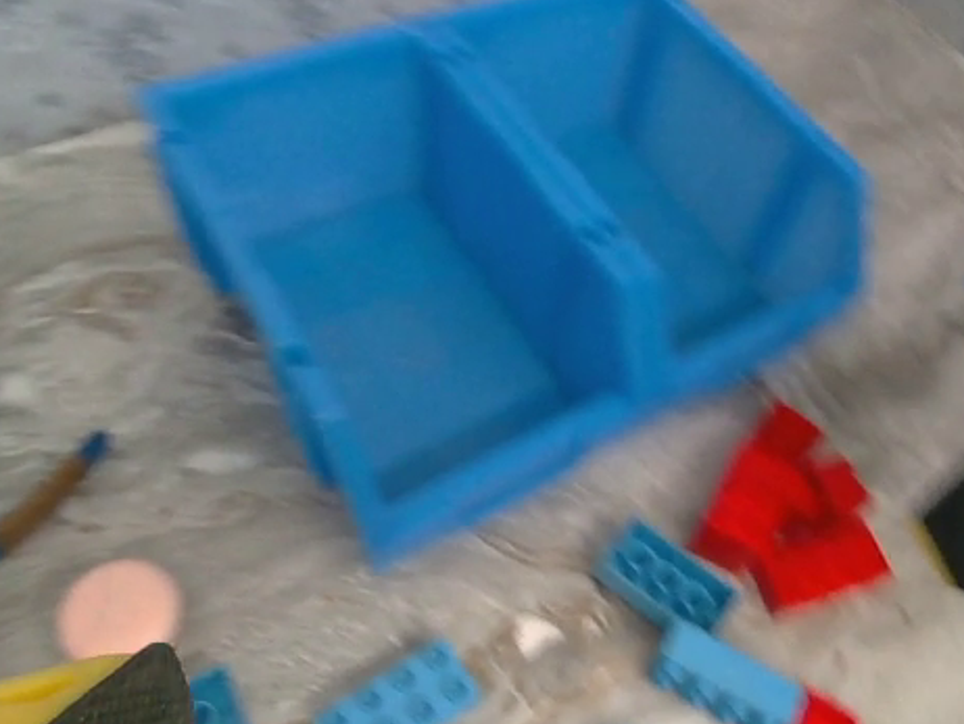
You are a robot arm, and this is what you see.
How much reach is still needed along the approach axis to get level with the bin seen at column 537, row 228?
Estimated 330 millimetres.
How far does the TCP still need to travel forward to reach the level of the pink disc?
About 204 millimetres along the axis.
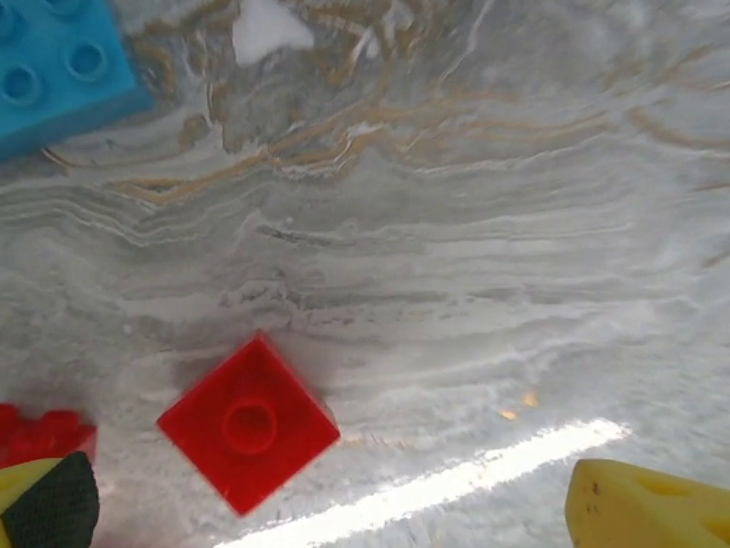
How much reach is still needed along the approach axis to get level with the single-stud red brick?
Estimated 37 millimetres.
